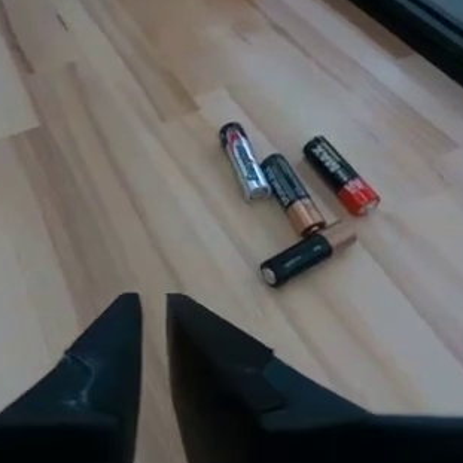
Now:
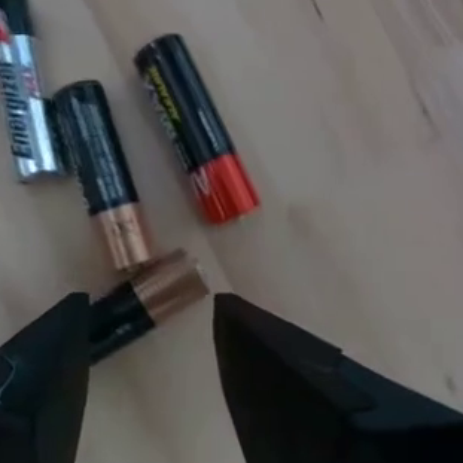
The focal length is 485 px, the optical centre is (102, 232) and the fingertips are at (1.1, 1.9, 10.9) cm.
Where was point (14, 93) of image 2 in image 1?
[245, 158]
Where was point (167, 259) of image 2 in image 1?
[334, 223]
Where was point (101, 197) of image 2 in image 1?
[296, 194]
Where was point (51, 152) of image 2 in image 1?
[264, 180]
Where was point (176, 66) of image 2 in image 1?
[324, 147]
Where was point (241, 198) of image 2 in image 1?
[370, 195]
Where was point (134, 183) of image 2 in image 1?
[308, 193]
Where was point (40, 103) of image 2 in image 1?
[257, 164]
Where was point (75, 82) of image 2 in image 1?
[273, 154]
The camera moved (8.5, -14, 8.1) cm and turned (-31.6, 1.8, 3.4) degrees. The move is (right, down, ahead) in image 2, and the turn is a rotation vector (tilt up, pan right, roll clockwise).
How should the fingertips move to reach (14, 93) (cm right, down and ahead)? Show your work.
Same point in image 1: (245, 158)
Lens distortion: small
Corrected for the turn = (245, 158) rotated by (31.6, -1.8, -3.4) degrees = (253, -188)
Parallax in y = -188 - 93 = -281 px
Pixels from centre = -188 - 232 = -420 px
Depth = (focal length · move down - pixels from centre · move ahead) / parallax = (485 · (-14) - (-420) · 8.1) / (-281) = (-6790 - (-3402)) / (-281) = -3388 / (-281) = 12.1 cm
Right of the camera = (x - centre x) · depth / focal length = (14 - 102) · 12.1 / 485 = -2.2 cm
Down from the camera = (y - centre y) · depth / focal length = (93 - 232) · 12.1 / 485 = -3.5 cm
Offset = (right, down, depth) - fingertips = (-2.2, -3.5, 12.1) - (1.1, 1.9, 10.9) = (-3.3, -5.4, 1.2) cm
Between the fingers? no
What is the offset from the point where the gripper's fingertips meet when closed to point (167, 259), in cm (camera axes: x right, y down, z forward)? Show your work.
Same point in image 1: (334, 223)
Lens distortion: small
Corrected for the turn = (334, 223) rotated by (31.6, -1.8, -3.4) degrees = (348, -94)
Parallax in y = -94 - 259 = -353 px
Pixels from centre = -94 - 232 = -326 px
Depth = (focal length · move down - pixels from centre · move ahead) / parallax = (485 · (-14) - (-326) · 8.1) / (-353) = (-6790 - (-2640.6)) / (-353) = -4149.4 / (-353) = 11.8 cm
Right of the camera = (x - centre x) · depth / focal length = (167 - 102) · 11.8 / 485 = 1.6 cm
Down from the camera = (y - centre y) · depth / focal length = (259 - 232) · 11.8 / 485 = 0.7 cm
Offset = (right, down, depth) - fingertips = (1.6, 0.7, 11.8) - (1.1, 1.9, 10.9) = (0.5, -1.2, 0.9) cm
Between the fingers? maybe
